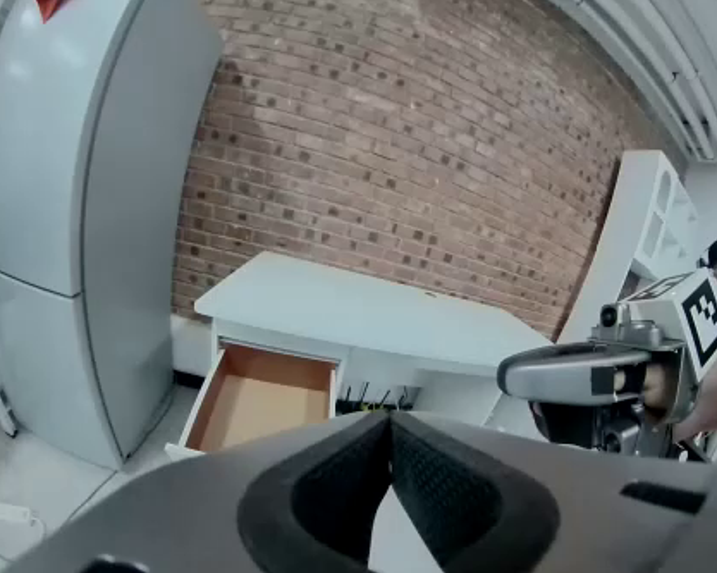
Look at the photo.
At what distance from the camera does the spot at (232,279) appear? Give it in inches. Digits only.
Answer: 26.8
Quick one: depth of the drawer @ (257,398)? Give it in inches. Digits only.
Answer: 24.9
What distance is there between the spot at (468,262) and the drawer @ (257,398)? Give it in inches. Digits only.
Answer: 41.3
I want to know how far the spot at (561,95) is from the camera. Give it in inches. Digits only.
Answer: 37.9
